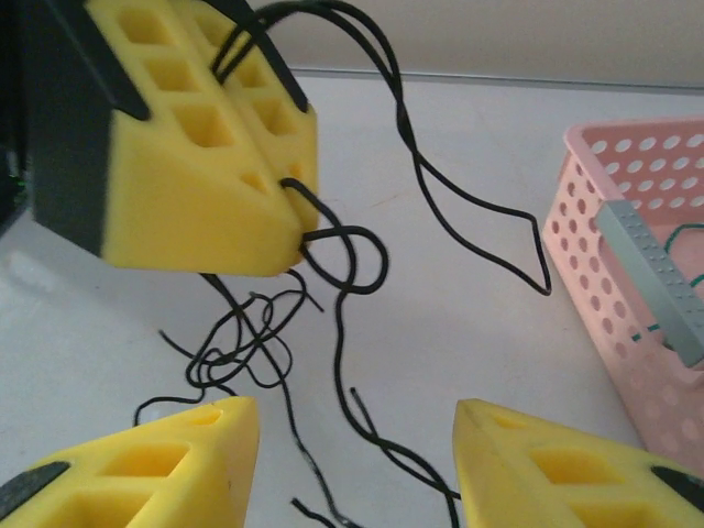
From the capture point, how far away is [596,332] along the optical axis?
235 mm

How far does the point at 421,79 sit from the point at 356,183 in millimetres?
187

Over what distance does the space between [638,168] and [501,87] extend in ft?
0.705

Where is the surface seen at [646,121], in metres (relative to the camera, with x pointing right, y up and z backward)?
(0.168, 0.081, -0.242)

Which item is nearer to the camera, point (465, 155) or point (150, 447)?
point (150, 447)

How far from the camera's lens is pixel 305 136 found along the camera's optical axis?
0.103m

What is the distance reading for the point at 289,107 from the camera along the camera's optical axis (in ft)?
0.342

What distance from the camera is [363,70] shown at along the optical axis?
48.3 centimetres

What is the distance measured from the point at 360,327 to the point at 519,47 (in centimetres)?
43.6

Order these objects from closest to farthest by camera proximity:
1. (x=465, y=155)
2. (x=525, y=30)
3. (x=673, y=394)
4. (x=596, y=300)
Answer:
(x=673, y=394) < (x=596, y=300) < (x=465, y=155) < (x=525, y=30)

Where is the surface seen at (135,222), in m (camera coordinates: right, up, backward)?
(-0.040, 0.008, -0.081)

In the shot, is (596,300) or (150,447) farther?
(596,300)

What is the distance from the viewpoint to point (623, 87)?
46.2 cm

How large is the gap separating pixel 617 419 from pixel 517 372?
2.02 inches

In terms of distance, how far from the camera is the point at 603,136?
0.244m

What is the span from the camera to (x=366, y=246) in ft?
0.971

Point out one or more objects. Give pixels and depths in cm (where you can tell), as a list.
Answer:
- white table (472, 143): 37.3 cm
- black cables (249, 330)

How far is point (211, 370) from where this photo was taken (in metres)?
0.237
